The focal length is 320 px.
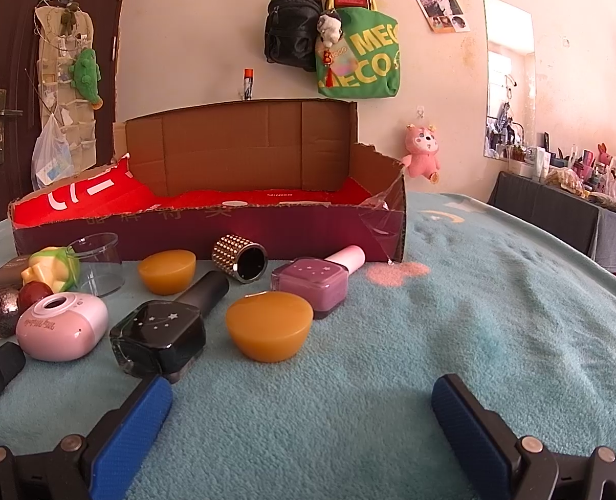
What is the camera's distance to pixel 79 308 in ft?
0.381

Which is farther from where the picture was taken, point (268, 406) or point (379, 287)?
point (379, 287)

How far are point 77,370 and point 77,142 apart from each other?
1.287m

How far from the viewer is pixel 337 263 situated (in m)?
0.175

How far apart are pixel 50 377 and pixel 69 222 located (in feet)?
0.482

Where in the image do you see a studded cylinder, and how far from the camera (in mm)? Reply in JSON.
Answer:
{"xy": [239, 257], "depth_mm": 184}

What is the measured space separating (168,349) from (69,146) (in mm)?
1266

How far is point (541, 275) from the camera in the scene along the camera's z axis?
200mm

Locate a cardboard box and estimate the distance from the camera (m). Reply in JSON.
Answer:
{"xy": [209, 235], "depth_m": 0.210}

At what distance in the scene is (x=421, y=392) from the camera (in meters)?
0.104

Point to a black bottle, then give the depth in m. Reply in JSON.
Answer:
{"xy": [168, 330], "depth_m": 0.113}

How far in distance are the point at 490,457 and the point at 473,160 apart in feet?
4.854

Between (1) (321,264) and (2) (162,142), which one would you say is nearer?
(1) (321,264)

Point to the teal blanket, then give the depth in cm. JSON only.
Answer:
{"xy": [506, 317], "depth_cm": 15.4}

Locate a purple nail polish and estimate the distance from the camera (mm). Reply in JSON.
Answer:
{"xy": [315, 279], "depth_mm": 156}

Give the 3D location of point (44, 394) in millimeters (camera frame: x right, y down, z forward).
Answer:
(-112, 57, 86)

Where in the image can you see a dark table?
(608,229)

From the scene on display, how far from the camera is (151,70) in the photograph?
116.5cm

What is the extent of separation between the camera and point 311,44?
99.7 cm

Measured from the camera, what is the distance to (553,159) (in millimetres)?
1102

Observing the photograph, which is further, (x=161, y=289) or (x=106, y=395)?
(x=161, y=289)

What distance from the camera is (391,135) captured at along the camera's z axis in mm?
1254

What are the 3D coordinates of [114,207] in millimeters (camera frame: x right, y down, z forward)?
(-248, -62, 348)
